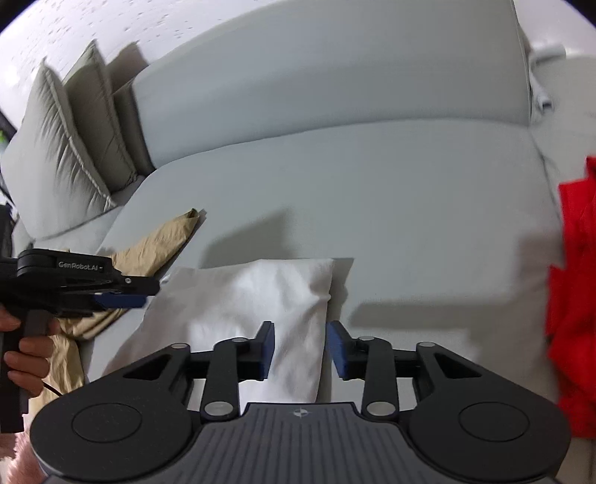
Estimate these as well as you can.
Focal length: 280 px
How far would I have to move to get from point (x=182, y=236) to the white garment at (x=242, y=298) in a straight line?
The direct distance between point (x=182, y=236) and the white garment at (x=242, y=298) works out to 0.164 m.
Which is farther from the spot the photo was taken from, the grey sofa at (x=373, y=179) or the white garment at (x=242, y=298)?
Measured from the camera, the farther of the grey sofa at (x=373, y=179) and the white garment at (x=242, y=298) is the grey sofa.
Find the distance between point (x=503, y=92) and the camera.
The distance from the camera to point (x=503, y=92) comes out to 0.289 m.
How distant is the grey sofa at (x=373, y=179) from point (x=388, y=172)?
Measured point to point, point (x=388, y=172) and the grey sofa at (x=373, y=179) are 0.022 m apart.
